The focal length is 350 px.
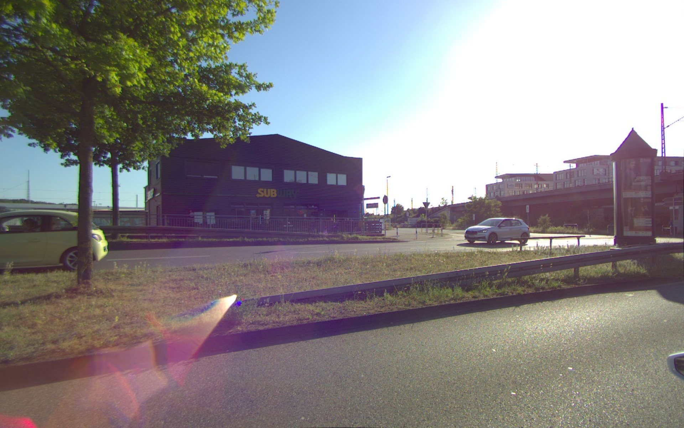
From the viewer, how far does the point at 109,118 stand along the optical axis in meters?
7.22

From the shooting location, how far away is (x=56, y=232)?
332 inches

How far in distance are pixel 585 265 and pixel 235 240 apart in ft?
43.3

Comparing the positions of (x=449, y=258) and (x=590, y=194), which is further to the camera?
(x=590, y=194)

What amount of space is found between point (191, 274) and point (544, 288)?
23.3ft

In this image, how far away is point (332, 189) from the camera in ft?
109

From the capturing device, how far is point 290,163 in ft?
100

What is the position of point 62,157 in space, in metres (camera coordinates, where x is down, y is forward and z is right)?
(-2.20, 13.52, -10.89)

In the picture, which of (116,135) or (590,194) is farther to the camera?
(590,194)

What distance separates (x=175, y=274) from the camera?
24.3 ft

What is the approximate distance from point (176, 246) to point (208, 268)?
7275mm

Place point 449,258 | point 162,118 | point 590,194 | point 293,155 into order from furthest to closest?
point 590,194
point 293,155
point 449,258
point 162,118

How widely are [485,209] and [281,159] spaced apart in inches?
2116

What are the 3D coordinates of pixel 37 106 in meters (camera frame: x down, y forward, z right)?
(-1.60, 5.31, -4.65)

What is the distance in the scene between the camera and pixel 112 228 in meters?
9.03

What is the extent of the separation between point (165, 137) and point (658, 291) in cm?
1011

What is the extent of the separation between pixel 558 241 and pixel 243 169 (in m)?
22.3

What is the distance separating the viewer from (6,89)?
4.26 metres

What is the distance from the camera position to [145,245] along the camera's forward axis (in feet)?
30.7

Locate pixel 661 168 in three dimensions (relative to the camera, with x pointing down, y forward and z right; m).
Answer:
(-5.60, 42.18, 38.15)

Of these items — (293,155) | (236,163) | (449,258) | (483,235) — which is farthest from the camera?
(293,155)

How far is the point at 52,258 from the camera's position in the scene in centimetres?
835

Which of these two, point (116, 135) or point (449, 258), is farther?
point (449, 258)
